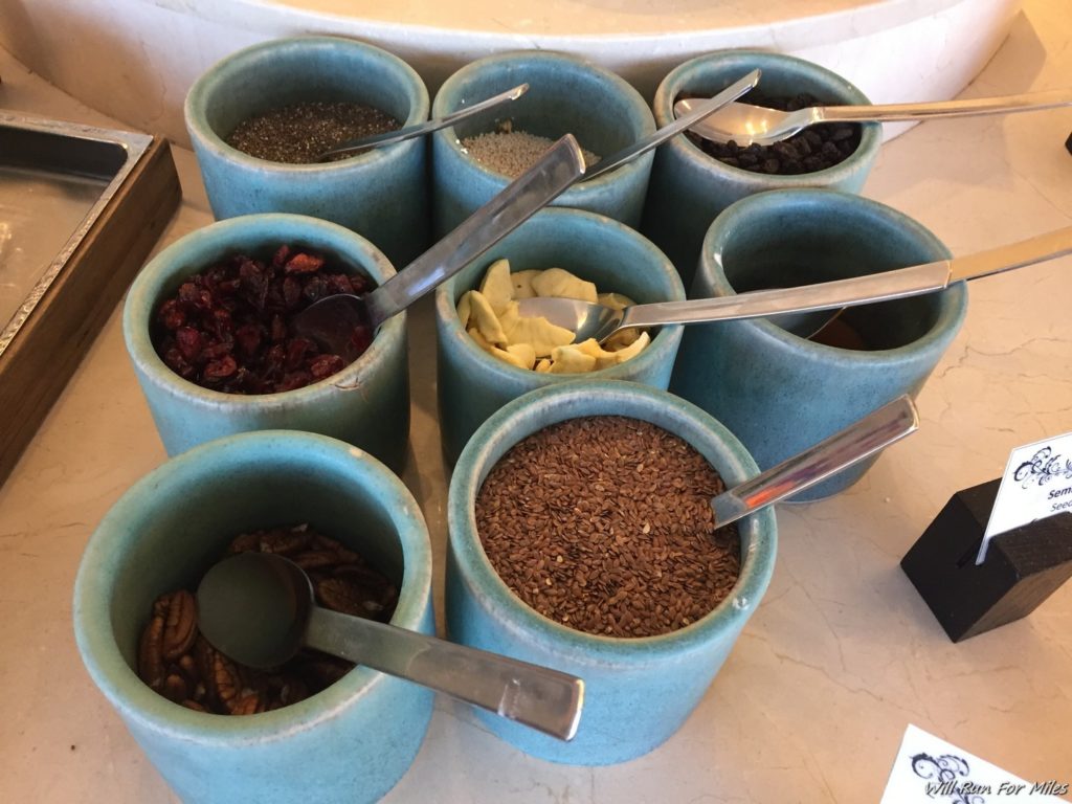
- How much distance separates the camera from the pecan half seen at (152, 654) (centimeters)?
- It's about 53.5 centimeters away.
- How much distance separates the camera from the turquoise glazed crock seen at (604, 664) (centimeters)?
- It's about 50.9 centimeters away.
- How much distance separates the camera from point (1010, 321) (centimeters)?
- It's about 80.0 centimeters away.
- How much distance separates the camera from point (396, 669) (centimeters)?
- It's about 48.4 centimeters away.
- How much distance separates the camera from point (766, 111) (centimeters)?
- It's about 74.8 centimeters away.
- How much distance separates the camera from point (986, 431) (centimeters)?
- It's about 73.3 centimeters away.
